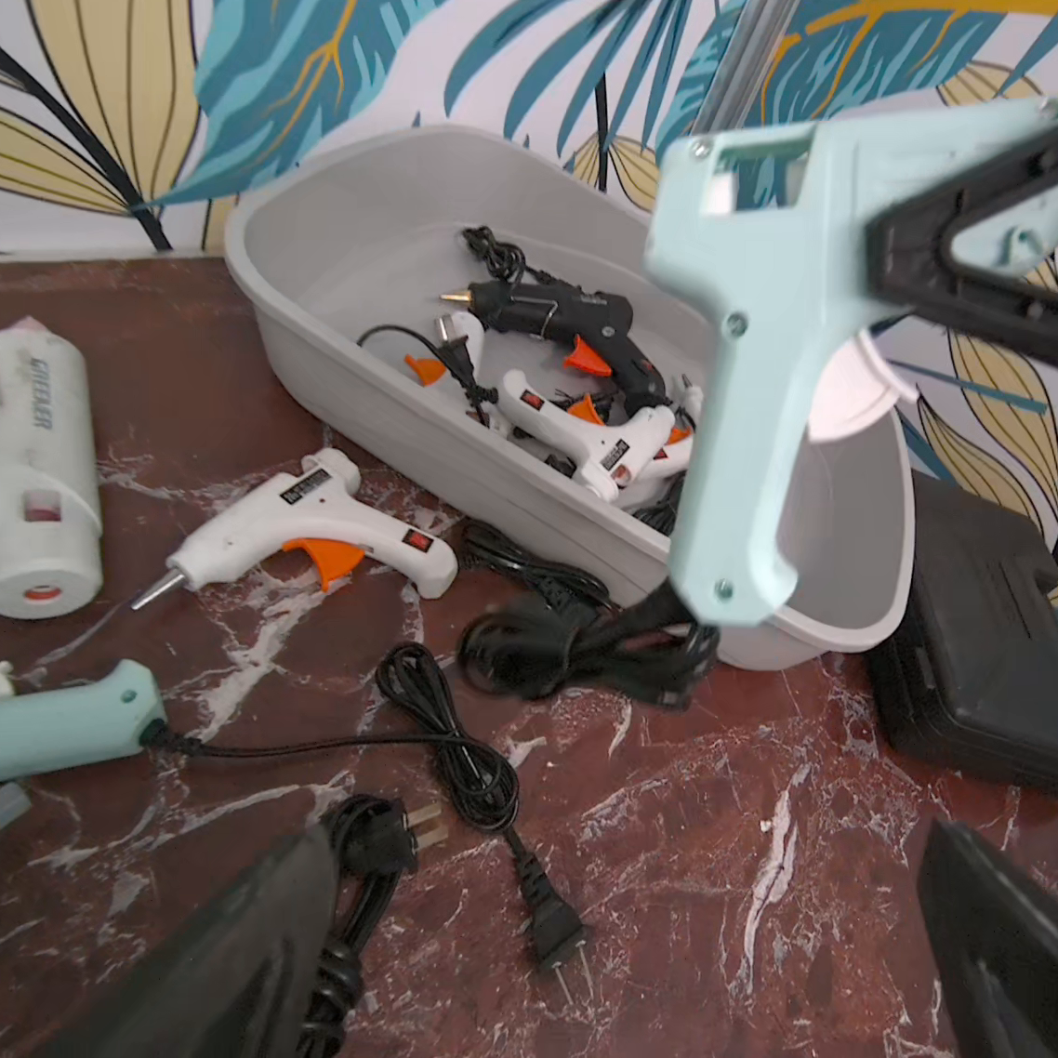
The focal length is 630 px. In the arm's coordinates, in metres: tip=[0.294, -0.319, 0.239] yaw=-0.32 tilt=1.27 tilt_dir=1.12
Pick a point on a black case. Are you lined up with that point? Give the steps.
Black case: at (998, 648)
Where the gripper would land if it went straight down: (382, 1034)
Offset right in the picture ≈ 0.358 m
Offset up in the picture ≈ 0.208 m
Picture right, in the arm's axes = (cos(yaw), sin(yaw)) = (cos(-0.32), sin(-0.32)) = (0.949, -0.315)
Picture up, in the arm's axes = (-sin(yaw), cos(yaw)) = (0.315, 0.949)
Move = offset right · picture right + offset up · picture up = 0.358 · (0.949, -0.315) + 0.208 · (0.315, 0.949) = (0.405, 0.085) m
Target = tip + move = (0.294, -0.319) + (0.405, 0.085) = (0.699, -0.234) m
Distance to move = √(0.405² + 0.085²) = 0.414 m
Lined up (within 0.02 m)? 0.414 ≥ 0.02, so no
